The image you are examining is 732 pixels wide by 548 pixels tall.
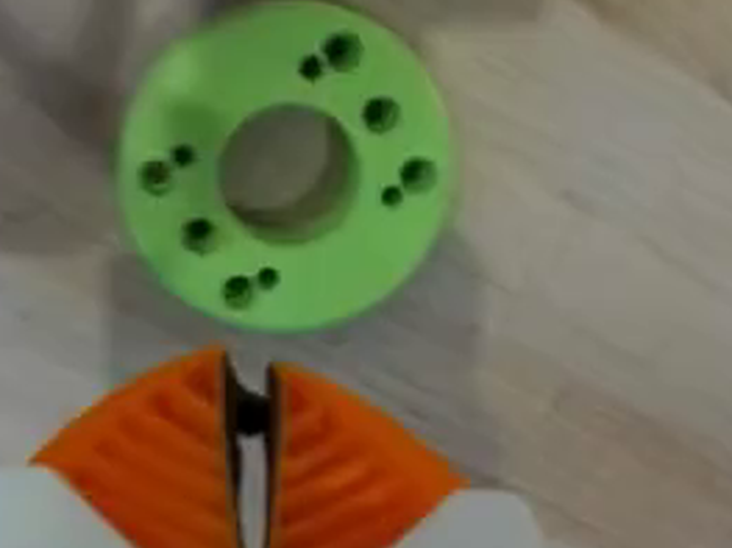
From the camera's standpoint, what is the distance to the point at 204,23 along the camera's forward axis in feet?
0.895

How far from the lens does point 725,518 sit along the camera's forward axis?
14.00 inches

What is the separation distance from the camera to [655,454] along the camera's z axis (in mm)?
343

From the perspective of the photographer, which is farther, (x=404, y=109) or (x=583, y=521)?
(x=583, y=521)

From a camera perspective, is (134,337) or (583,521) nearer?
(134,337)

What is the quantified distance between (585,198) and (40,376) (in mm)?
170

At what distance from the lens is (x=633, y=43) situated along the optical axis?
0.299 m

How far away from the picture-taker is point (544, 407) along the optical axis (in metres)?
0.330

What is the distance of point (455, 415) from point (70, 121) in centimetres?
14.8

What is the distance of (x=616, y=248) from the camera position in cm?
31.8

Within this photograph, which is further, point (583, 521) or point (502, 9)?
point (583, 521)

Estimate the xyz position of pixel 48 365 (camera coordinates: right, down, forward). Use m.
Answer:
(-0.095, 0.027, 0.294)

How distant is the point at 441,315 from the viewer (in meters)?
0.314

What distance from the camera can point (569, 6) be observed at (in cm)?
29.2

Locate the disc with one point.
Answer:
(282, 162)

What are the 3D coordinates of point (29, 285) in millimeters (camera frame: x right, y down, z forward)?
(-98, 3, 285)

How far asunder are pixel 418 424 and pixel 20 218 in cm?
13.8

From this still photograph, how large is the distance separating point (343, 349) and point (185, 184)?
77 mm
